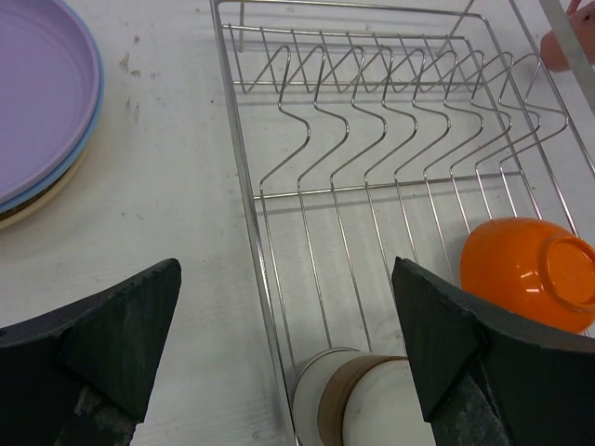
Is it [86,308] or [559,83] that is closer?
[86,308]

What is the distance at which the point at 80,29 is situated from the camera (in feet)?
0.826

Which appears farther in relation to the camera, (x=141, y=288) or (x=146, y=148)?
(x=146, y=148)

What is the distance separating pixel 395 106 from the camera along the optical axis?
378mm

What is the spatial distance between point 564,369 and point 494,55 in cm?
50.1

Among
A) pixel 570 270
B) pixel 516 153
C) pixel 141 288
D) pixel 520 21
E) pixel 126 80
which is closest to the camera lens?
pixel 141 288

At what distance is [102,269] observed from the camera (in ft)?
0.852

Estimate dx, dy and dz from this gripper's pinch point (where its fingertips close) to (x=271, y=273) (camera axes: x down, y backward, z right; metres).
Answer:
(0.014, -0.142, -0.018)

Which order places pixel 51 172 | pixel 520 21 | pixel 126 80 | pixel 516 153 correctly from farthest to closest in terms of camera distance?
pixel 520 21
pixel 516 153
pixel 126 80
pixel 51 172

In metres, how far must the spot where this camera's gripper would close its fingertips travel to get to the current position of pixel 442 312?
0.066

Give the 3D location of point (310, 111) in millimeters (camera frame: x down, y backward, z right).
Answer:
(-110, -350, 7)

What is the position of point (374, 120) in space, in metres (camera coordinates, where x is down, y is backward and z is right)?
(-0.107, -0.365, 0.071)

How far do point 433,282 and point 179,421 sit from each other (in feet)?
0.691

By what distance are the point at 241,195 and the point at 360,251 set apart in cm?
11.3

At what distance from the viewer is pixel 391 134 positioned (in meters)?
0.365

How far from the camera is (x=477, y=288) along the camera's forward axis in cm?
28.8

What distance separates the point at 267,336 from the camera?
274mm

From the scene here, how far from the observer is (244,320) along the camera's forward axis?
0.273 m

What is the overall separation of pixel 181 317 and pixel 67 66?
19.7 centimetres

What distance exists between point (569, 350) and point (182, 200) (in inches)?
10.84

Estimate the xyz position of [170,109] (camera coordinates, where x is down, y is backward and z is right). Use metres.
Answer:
(-0.102, -0.314, -0.116)

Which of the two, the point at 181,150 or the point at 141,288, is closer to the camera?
the point at 141,288

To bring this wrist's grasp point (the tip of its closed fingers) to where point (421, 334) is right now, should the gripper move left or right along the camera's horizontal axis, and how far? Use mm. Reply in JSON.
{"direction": "right", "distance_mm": 47}

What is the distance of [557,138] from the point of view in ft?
1.407

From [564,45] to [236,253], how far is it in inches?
13.18

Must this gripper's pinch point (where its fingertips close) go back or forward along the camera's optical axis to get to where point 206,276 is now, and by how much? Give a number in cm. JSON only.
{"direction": "forward", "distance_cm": 12.8}

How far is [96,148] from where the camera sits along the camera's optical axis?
0.287 metres
